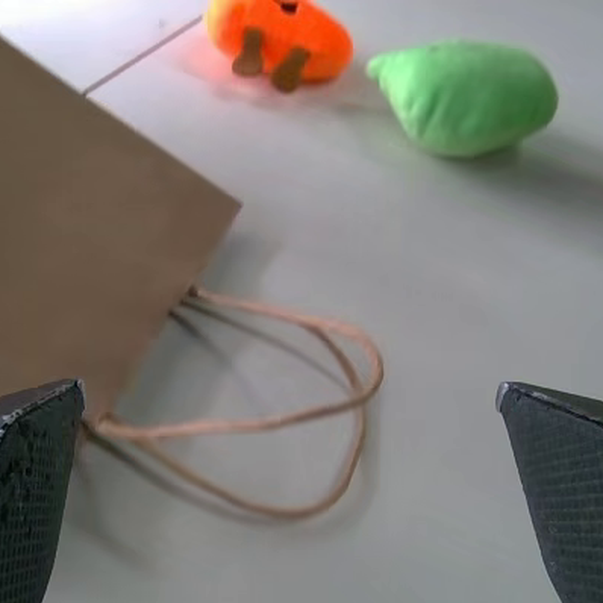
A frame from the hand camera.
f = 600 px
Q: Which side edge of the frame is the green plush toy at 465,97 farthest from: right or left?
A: left
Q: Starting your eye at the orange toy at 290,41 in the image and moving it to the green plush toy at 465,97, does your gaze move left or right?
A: right
